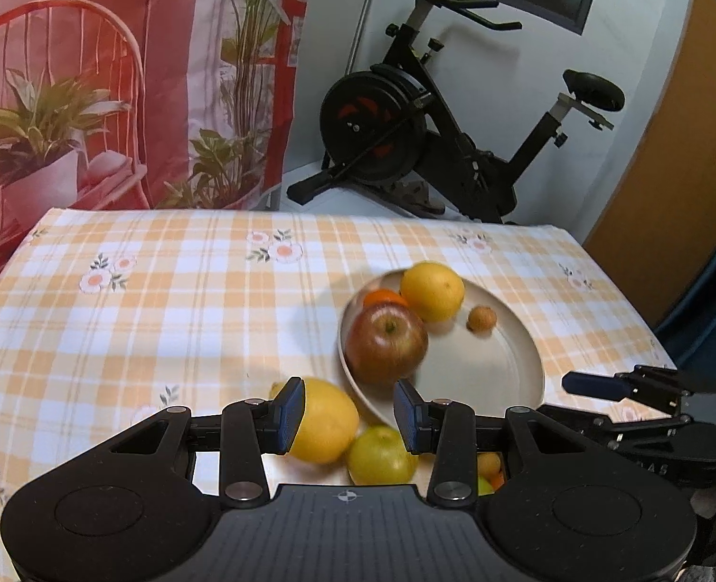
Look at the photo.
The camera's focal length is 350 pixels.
The additional distance from the camera to the small brown fruit at (x=482, y=319), beyond the green fruit at (x=379, y=456), is 0.136 m.
The red apple at (x=386, y=344) sits 0.249 m from the camera.
The exercise bike at (x=431, y=123) sits 1.212 m from the camera.
Looking through the camera, the cream plate at (x=488, y=370) is about 0.317 m away.
The range from the camera to the yellow citrus at (x=432, y=292) is 0.308 m.
